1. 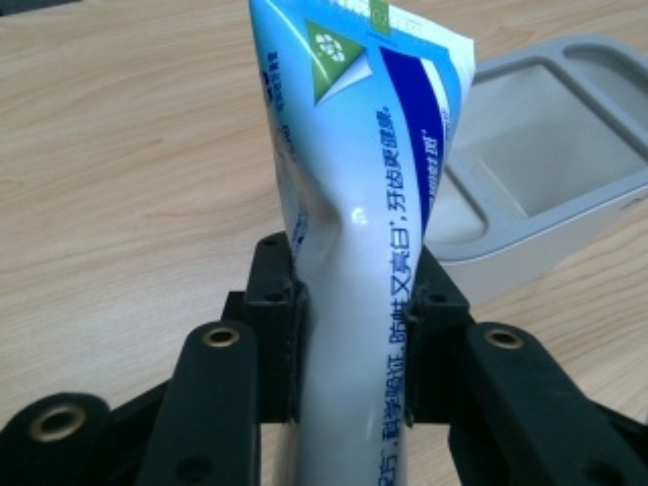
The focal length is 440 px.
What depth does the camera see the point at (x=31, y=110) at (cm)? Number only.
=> 29.9
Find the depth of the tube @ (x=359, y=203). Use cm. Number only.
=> 7.9
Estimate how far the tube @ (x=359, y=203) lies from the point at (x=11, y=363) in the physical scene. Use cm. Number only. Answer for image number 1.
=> 23.0
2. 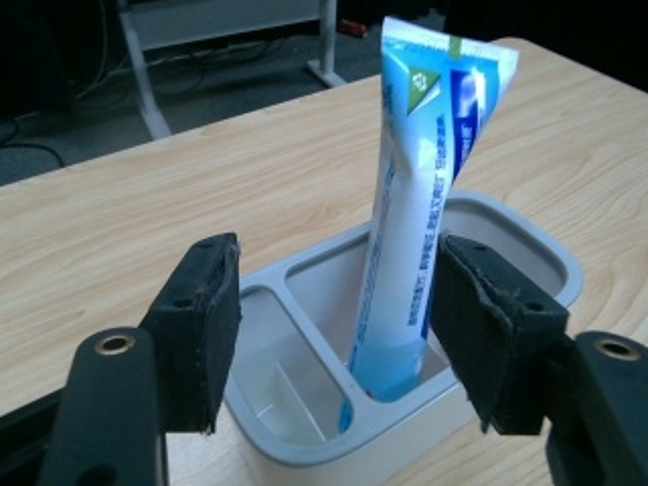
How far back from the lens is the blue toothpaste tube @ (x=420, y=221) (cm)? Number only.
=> 16.0
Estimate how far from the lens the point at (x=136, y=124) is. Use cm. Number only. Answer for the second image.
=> 157.6
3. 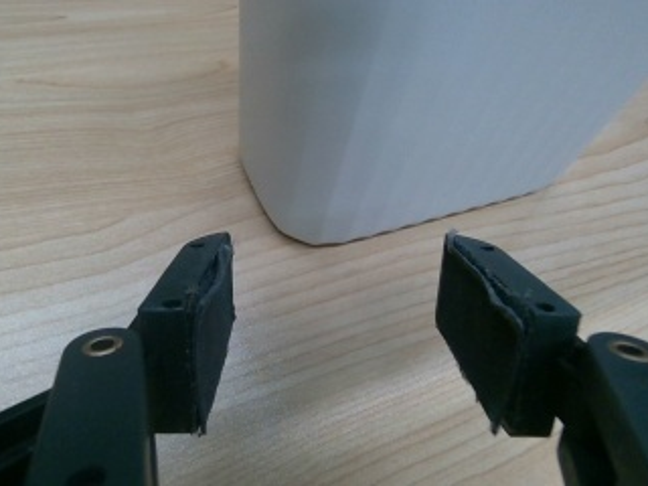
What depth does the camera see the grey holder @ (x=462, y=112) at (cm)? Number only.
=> 12.9
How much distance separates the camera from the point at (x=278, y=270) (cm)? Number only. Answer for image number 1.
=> 8.9
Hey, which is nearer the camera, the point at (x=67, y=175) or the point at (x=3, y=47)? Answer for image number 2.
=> point at (x=67, y=175)
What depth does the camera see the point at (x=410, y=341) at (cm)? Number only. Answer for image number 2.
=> 17.9
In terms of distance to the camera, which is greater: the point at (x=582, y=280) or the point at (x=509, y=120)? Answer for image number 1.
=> point at (x=582, y=280)
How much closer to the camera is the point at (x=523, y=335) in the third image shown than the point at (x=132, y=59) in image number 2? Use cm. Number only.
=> 135.4
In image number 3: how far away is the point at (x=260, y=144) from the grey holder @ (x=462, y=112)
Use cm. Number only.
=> 6.5
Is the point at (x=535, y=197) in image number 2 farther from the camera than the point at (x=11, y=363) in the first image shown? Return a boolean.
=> true
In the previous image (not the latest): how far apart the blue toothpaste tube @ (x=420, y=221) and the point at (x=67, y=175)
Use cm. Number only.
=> 35.8
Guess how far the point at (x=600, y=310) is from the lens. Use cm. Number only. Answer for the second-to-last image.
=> 31.2
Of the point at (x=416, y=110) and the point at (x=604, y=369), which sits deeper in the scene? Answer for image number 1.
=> point at (x=604, y=369)
